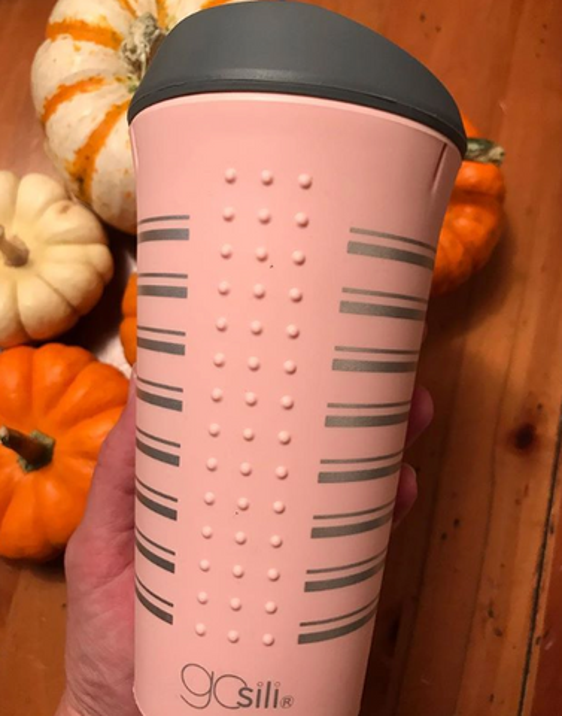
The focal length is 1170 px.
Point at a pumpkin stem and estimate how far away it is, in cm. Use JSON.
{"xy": [140, 46], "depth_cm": 42.6}
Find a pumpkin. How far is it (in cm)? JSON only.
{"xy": [471, 215], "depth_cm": 43.8}
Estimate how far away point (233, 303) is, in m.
0.281
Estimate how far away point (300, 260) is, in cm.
27.8
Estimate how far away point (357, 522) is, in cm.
29.5
